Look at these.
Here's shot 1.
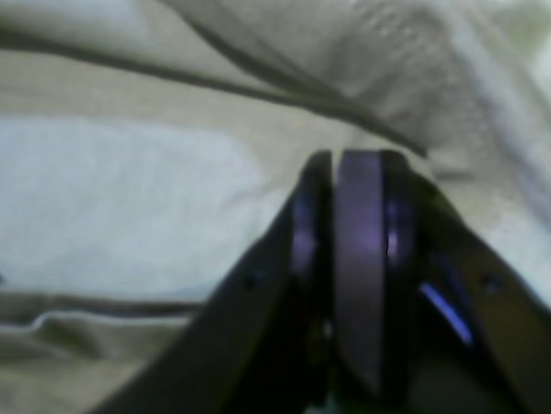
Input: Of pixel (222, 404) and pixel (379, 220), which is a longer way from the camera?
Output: Pixel (379, 220)
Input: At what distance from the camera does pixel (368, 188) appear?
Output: Approx. 0.094 m
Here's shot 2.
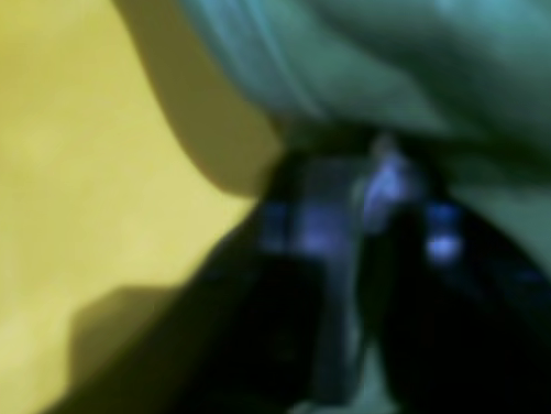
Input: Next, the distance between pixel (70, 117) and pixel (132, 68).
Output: Approx. 0.017 m
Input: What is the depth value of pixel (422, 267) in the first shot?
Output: Approx. 0.089 m
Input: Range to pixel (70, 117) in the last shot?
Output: Approx. 0.135 m
